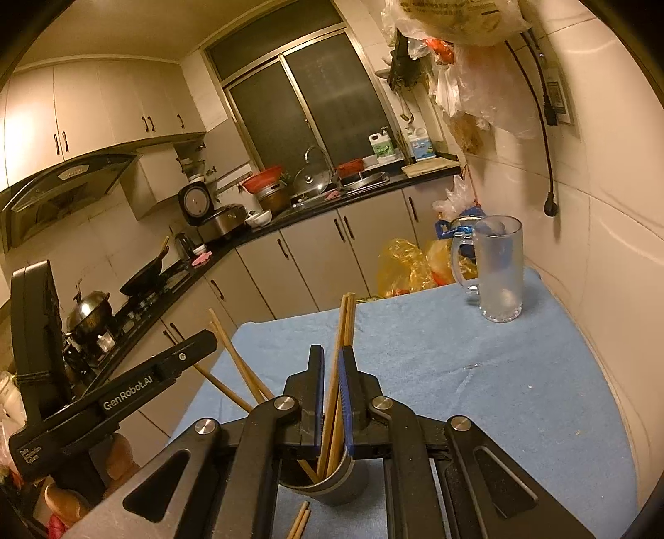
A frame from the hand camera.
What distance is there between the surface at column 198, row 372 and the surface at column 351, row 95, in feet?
The 3D distance between the surface at column 198, row 372 and the surface at column 351, row 95 comes to 6.7 feet.

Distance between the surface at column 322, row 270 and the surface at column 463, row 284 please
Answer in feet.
A string stretched from the surface at column 322, row 270 to the surface at column 463, row 284 would measure 3.9 feet.

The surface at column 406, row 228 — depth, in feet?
The surface at column 406, row 228 sits 4.3 feet from the camera.

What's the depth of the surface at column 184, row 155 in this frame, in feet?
From the lens, the surface at column 184, row 155 is about 5.4 feet away.

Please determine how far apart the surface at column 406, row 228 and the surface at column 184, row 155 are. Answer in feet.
The Euclidean distance from the surface at column 406, row 228 to the surface at column 184, row 155 measures 5.9 feet.

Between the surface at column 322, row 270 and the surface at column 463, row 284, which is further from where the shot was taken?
Of the surface at column 463, row 284 and the surface at column 322, row 270, the more distant from the viewpoint is the surface at column 322, row 270.

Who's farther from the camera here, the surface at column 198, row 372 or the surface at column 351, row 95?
In terms of distance to the camera, between the surface at column 198, row 372 and the surface at column 351, row 95 the larger belongs to the surface at column 351, row 95.

